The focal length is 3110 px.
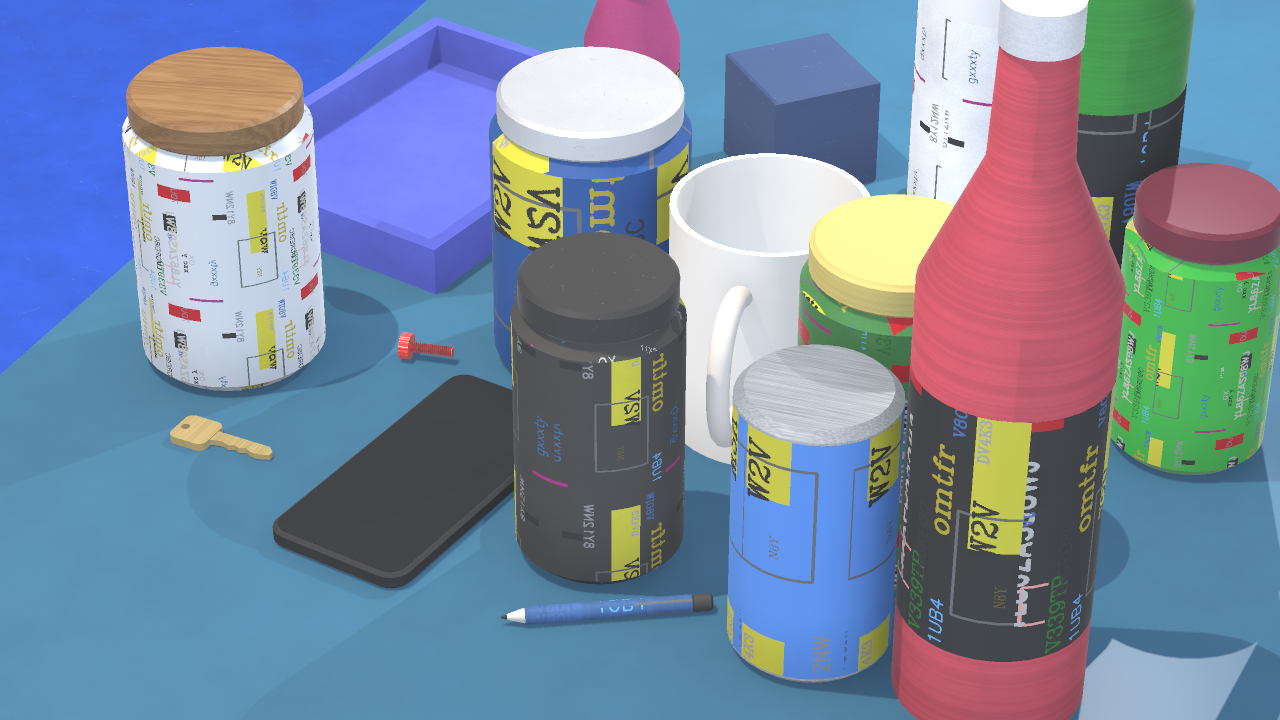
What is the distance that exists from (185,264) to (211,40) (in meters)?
1.76

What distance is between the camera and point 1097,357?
3.655 feet

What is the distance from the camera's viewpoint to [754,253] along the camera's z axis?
1.29 m

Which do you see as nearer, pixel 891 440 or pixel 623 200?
pixel 891 440

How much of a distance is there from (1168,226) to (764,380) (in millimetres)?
207

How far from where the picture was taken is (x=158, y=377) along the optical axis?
141.0cm

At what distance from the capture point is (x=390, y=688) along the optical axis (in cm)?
122.6

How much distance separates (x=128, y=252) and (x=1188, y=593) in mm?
1626

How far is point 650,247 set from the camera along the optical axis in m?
1.25

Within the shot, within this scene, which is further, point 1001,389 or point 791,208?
point 791,208

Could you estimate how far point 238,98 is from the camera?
1346 mm

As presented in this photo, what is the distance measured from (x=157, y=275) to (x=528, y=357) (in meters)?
0.22

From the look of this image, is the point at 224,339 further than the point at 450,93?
No

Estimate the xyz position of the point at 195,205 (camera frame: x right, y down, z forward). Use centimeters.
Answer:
(-19.2, -6.7, 134.1)

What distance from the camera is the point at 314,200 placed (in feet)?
4.53

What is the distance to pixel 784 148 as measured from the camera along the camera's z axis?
1.52m

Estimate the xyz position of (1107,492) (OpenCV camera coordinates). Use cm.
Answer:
(20.1, 5.7, 133.8)

